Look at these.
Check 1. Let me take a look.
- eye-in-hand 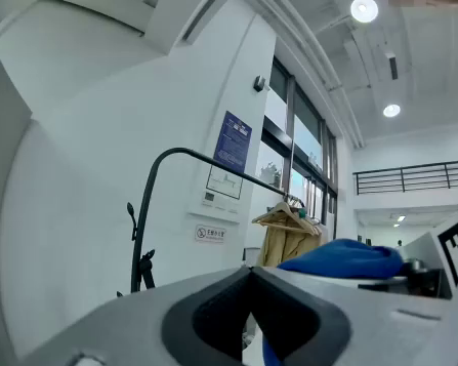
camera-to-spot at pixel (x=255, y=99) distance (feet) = 4.8
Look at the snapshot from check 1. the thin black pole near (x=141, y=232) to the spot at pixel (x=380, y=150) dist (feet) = 20.0
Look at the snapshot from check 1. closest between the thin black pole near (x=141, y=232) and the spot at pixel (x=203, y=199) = thin black pole near (x=141, y=232)
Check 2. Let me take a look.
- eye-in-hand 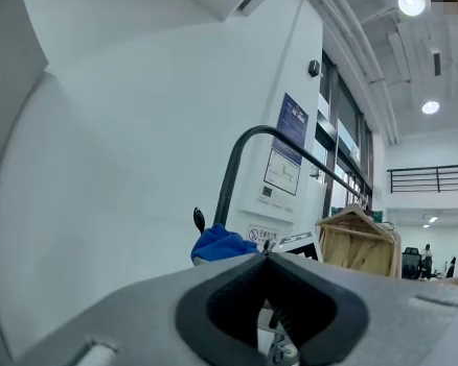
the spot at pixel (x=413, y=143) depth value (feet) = 8.8
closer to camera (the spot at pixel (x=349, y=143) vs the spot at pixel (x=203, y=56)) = spot at pixel (x=203, y=56)
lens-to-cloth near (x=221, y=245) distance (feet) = 0.8
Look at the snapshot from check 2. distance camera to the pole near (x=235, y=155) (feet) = 1.1
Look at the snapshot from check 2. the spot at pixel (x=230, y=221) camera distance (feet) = 2.6
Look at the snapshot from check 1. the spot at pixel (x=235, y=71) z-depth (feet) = 4.4
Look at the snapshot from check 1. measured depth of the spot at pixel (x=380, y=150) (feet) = 11.7
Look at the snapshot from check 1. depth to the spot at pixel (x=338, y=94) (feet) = 9.7
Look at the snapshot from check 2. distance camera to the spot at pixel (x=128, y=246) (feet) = 1.9
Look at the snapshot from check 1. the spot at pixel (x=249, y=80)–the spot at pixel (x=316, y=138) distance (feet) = 8.9
